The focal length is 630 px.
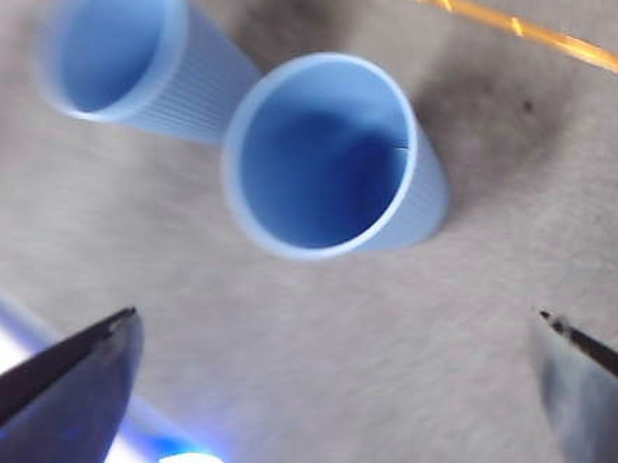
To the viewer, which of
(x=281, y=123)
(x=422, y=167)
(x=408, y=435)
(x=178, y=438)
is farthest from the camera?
(x=178, y=438)

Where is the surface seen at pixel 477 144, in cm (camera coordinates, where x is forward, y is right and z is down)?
(32.9, 9.0, -4.6)

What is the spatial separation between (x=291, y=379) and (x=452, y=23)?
0.219 meters

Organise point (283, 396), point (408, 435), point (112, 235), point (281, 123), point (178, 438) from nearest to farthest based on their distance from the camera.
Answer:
point (281, 123), point (408, 435), point (283, 396), point (178, 438), point (112, 235)

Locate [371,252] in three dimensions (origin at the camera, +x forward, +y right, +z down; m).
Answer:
(0.348, 0.034, 0.012)

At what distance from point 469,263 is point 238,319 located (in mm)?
140

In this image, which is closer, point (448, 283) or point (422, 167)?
point (422, 167)

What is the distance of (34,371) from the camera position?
0.335 feet

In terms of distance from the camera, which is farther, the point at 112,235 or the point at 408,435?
the point at 112,235

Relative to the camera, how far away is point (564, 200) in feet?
1.007

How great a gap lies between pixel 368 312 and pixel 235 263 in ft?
0.295

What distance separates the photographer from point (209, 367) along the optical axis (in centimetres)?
38.2

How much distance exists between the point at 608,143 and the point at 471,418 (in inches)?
5.99

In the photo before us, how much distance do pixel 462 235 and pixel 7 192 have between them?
33.3 centimetres

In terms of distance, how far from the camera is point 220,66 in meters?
0.331

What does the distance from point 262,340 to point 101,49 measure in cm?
18.4

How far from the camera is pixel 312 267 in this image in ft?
1.190

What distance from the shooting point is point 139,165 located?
1.400 ft

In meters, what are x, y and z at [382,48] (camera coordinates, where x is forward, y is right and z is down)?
(0.361, 0.043, -0.107)

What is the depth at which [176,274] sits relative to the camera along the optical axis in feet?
1.316

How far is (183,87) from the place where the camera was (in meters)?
0.313

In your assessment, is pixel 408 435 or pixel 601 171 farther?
pixel 408 435

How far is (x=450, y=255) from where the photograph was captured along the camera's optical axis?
32.9 centimetres
